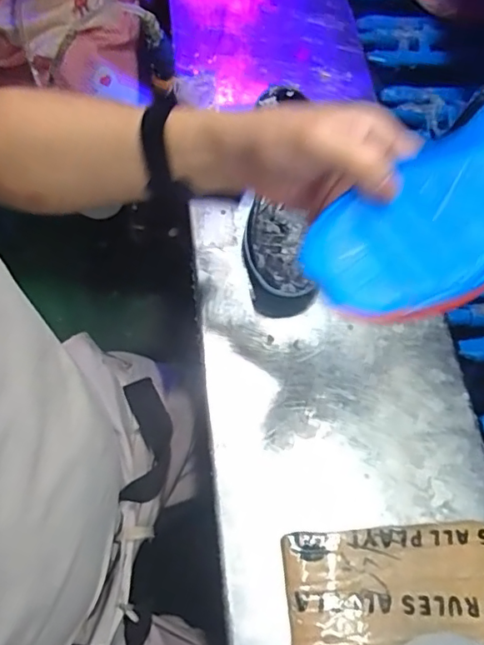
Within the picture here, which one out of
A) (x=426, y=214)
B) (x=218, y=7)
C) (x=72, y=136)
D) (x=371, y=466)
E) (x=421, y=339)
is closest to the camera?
(x=426, y=214)

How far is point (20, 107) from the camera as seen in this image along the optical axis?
413mm

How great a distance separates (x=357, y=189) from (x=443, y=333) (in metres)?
0.265

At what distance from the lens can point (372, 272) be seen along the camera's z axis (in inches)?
12.86

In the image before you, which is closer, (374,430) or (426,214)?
(426,214)

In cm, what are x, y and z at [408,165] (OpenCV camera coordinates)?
(10.2, -9.7, 33.0)

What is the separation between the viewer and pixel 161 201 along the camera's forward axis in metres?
0.708

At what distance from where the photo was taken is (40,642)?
0.380 meters

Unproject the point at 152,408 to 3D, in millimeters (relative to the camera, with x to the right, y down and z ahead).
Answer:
(-97, 93, 603)

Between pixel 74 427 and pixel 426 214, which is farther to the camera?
pixel 74 427

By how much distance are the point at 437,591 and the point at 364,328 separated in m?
0.224

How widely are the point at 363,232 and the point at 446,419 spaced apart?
248mm

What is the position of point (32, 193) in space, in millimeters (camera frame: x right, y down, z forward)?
(-168, -104, 432)

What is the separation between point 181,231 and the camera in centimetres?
73.9

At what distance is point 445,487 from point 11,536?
0.344 meters

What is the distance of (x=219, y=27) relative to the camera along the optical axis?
0.693 metres

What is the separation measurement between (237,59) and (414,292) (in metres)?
0.488

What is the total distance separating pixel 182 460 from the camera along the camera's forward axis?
2.127 feet

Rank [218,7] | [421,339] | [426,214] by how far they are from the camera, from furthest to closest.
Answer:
[218,7] > [421,339] > [426,214]

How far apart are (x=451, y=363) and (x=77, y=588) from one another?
1.222ft

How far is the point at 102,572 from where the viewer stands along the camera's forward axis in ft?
1.485

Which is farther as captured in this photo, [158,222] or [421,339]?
[158,222]

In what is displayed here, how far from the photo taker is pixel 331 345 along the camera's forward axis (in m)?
0.523
